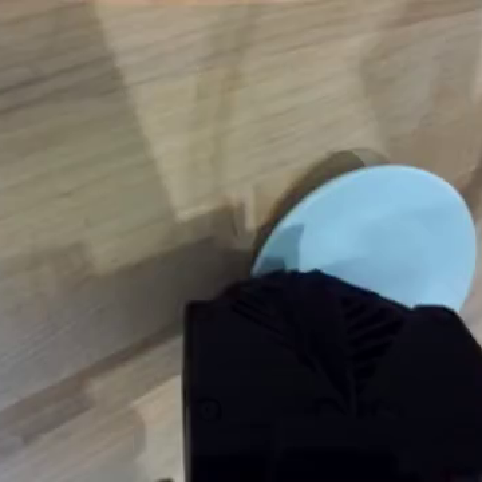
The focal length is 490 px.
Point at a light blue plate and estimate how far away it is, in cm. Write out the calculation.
Location: (379, 229)
Endpoints: (289, 212), (475, 250)
Apparent size = sqrt((475 - 289)^2 + (250 - 212)^2) = 190 px
True size ≈ 7.6 cm
Distance = focal length * true size / apparent size = 490 * 7.6 / 190 = 19.6 cm
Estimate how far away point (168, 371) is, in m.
0.20
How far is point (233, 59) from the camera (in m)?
0.16
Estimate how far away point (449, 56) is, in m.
0.23
